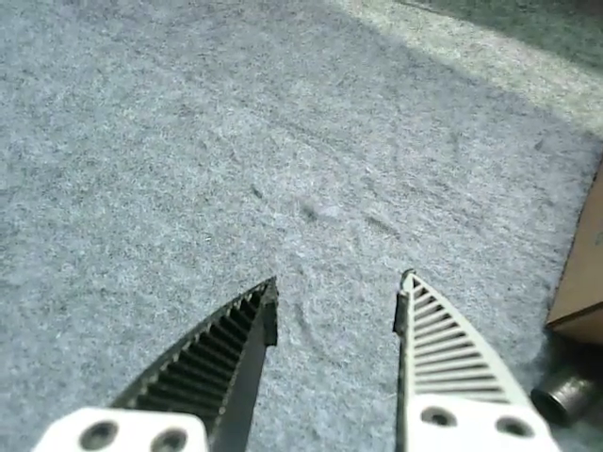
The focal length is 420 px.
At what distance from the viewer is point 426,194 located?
8.62 inches

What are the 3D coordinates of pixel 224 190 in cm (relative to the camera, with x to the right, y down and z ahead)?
(-3.9, -1.8, 21.6)

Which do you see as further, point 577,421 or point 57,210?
point 57,210

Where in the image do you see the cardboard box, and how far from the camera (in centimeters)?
[581, 274], 18.6 centimeters

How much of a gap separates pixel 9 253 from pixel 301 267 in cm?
13.5

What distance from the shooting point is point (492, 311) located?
0.634ft

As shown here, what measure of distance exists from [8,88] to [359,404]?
0.826 ft

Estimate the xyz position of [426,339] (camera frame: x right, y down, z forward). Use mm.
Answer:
(29, 27, 100)

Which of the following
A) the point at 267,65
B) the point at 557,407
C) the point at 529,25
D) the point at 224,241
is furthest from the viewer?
the point at 529,25

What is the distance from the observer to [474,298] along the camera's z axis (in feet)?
0.641

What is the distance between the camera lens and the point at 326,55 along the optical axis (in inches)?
10.26

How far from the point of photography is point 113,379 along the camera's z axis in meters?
0.175

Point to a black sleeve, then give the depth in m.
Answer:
[565, 395], 0.165 m

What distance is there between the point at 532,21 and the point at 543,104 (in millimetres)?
73

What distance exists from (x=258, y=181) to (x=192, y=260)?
0.053m

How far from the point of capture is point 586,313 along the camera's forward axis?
167mm

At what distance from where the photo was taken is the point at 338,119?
0.239 m

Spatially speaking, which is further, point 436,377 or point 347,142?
point 347,142

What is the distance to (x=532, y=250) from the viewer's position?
207 mm
